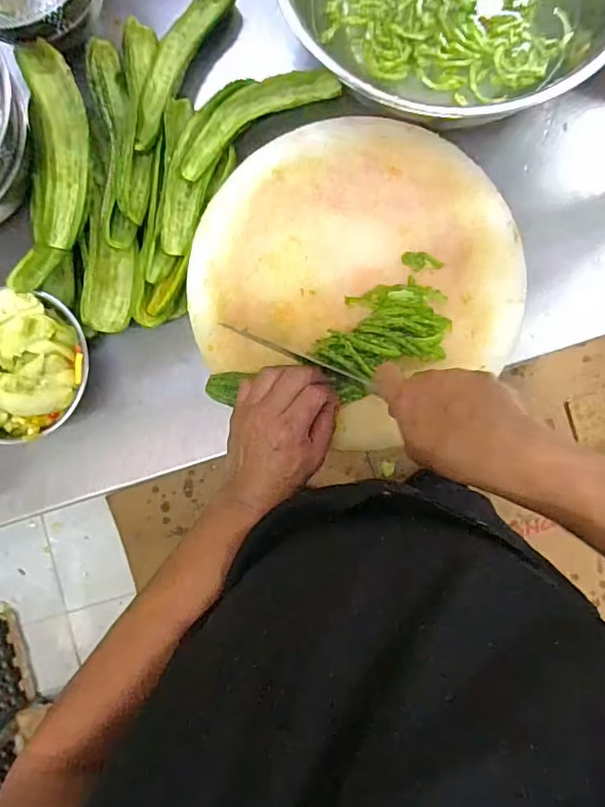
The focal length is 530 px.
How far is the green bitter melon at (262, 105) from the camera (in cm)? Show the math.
Edge pixels: (180, 168), (334, 76)
Real size ≈ 21.4 cm
Size in the image = √((334 − 180)² + (168 − 76)²) = 179 px
Depth = focal length × real size ÷ size in the image = 530 × 21.4 ÷ 179 = 63.4 cm
